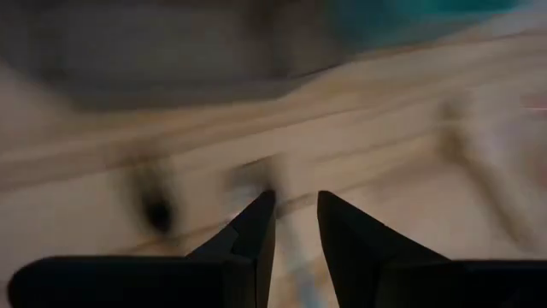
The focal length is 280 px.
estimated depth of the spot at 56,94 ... 6.9 inches
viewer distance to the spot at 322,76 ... 10.7 inches
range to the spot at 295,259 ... 9.0 inches
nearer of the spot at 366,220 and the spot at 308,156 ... the spot at 366,220
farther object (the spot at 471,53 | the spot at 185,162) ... the spot at 471,53
